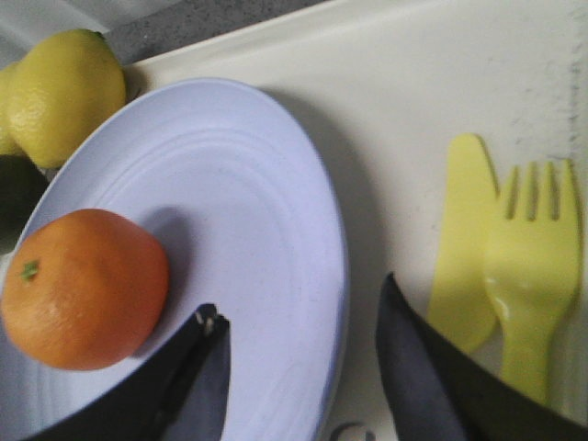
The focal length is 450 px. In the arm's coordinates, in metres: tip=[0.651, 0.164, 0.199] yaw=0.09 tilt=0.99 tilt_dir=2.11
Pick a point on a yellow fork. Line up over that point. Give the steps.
Yellow fork: at (534, 252)
Going straight down, the gripper lands at: (395, 365)
Offset right in the image ~ 0.053 m
Offset up in the image ~ 0.027 m
Image right, in the arm's axes = (cos(yaw), sin(yaw)) = (cos(0.09), sin(0.09)) = (0.996, 0.090)
Image up, in the arm's axes = (-sin(yaw), cos(yaw)) = (-0.090, 0.996)
Move = offset right * image right + offset up * image up = 0.053 * (0.996, 0.090) + 0.027 * (-0.090, 0.996) = (0.050, 0.032) m
Goal = tip + move = (0.651, 0.164) + (0.050, 0.032) = (0.701, 0.196) m
Length of the move = sqrt(0.050**2 + 0.032**2) = 0.059 m
Lined up already (within 0.02 m)? 0.059 >= 0.02, so no
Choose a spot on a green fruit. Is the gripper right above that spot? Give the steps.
Green fruit: at (23, 184)
Going straight down, the gripper lands at: (395, 365)
Offset right in the image ~ -0.215 m
Offset up in the image ~ 0.127 m
Image right, in the arm's axes = (cos(yaw), sin(yaw)) = (cos(0.09), sin(0.09)) = (0.996, 0.090)
Image up, in the arm's axes = (-sin(yaw), cos(yaw)) = (-0.090, 0.996)
Move = offset right * image right + offset up * image up = -0.215 * (0.996, 0.090) + 0.127 * (-0.090, 0.996) = (-0.226, 0.107) m
Goal = tip + move = (0.651, 0.164) + (-0.226, 0.107) = (0.425, 0.271) m
Length of the move = sqrt((-0.226)**2 + 0.107**2) = 0.250 m
Lined up (within 0.02 m)? 0.250 >= 0.02, so no
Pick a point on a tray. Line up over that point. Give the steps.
Tray: at (382, 78)
Going straight down, the gripper lands at: (395, 365)
Offset right in the image ~ 0.014 m, after correcting for the viewing angle (in raw pixels, the point is left of the landing spot)
Offset up in the image ~ 0.120 m
Image right, in the arm's axes = (cos(yaw), sin(yaw)) = (cos(0.09), sin(0.09)) = (0.996, 0.090)
Image up, in the arm's axes = (-sin(yaw), cos(yaw)) = (-0.090, 0.996)
Move = offset right * image right + offset up * image up = 0.014 * (0.996, 0.090) + 0.120 * (-0.090, 0.996) = (0.003, 0.121) m
Goal = tip + move = (0.651, 0.164) + (0.003, 0.121) = (0.654, 0.285) m
Length of the move = sqrt(0.003**2 + 0.121**2) = 0.121 m
Lined up already (within 0.02 m)? 0.121 >= 0.02, so no
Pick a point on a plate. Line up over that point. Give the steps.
Plate: at (203, 161)
Going straight down, the gripper lands at: (395, 365)
Offset right in the image ~ -0.095 m
Offset up in the image ~ 0.118 m
Image right, in the arm's axes = (cos(yaw), sin(yaw)) = (cos(0.09), sin(0.09)) = (0.996, 0.090)
Image up, in the arm's axes = (-sin(yaw), cos(yaw)) = (-0.090, 0.996)
Move = offset right * image right + offset up * image up = -0.095 * (0.996, 0.090) + 0.118 * (-0.090, 0.996) = (-0.105, 0.109) m
Goal = tip + move = (0.651, 0.164) + (-0.105, 0.109) = (0.546, 0.273) m
Length of the move = sqrt((-0.105)**2 + 0.109**2) = 0.151 m
Lined up already (within 0.02 m)? 0.151 >= 0.02, so no
